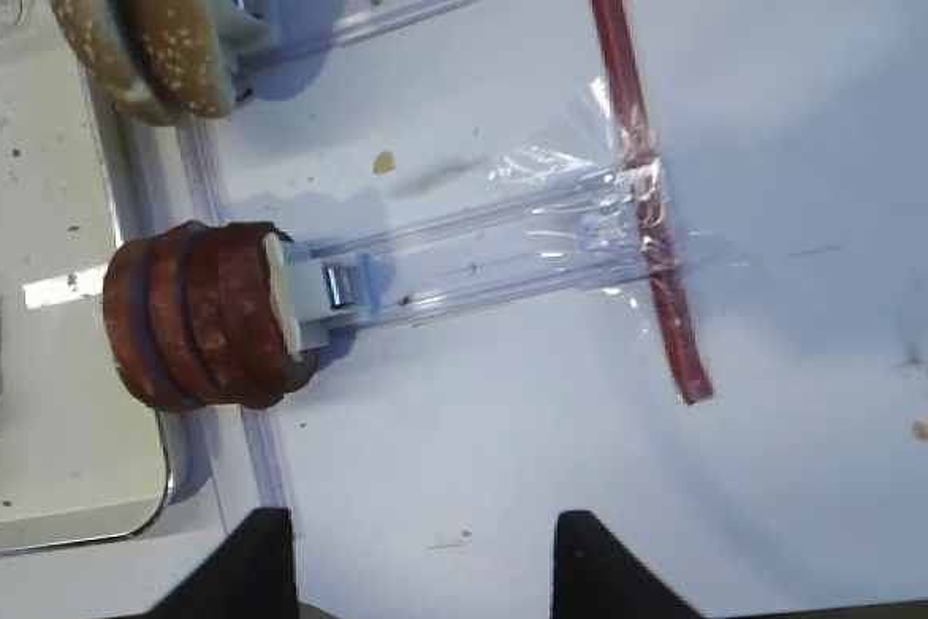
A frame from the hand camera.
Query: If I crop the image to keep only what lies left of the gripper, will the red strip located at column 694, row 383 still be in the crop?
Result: no
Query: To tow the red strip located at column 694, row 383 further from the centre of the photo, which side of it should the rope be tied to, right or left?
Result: right
